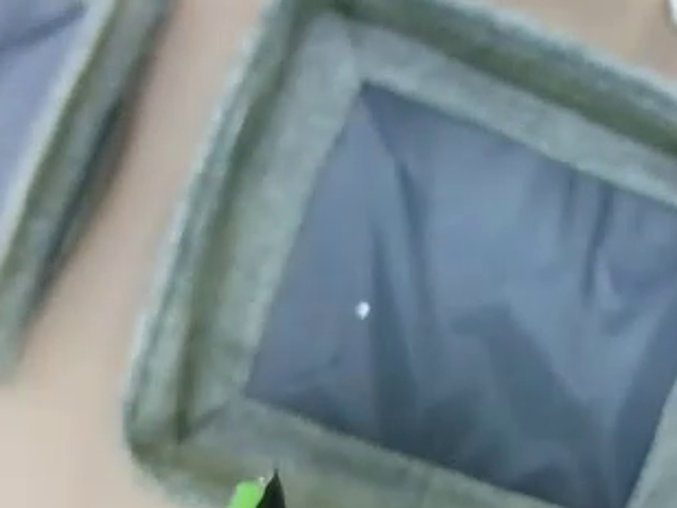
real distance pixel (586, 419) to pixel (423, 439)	8.2 cm
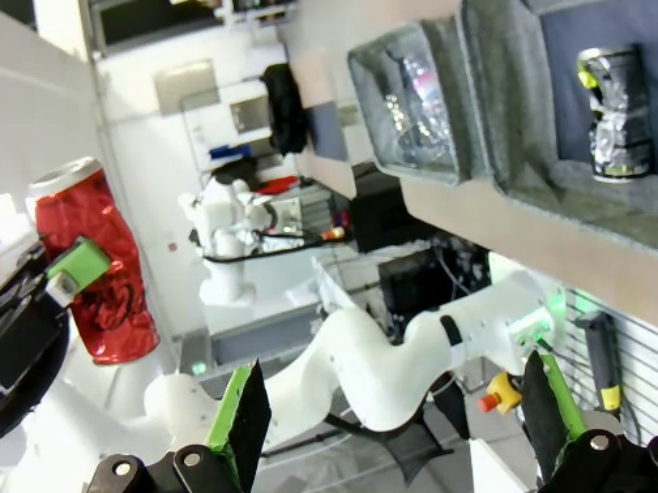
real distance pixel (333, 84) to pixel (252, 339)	348.2 cm
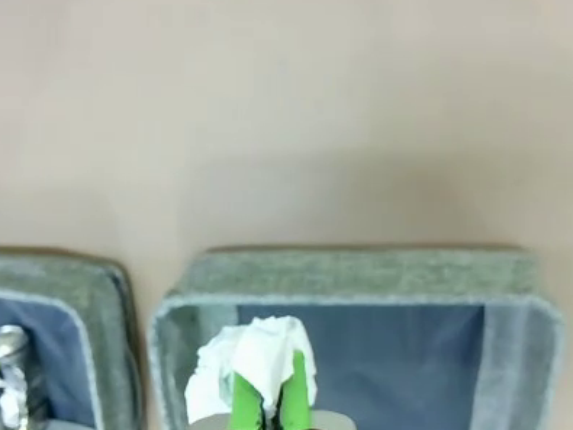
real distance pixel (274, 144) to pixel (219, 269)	10.3 cm
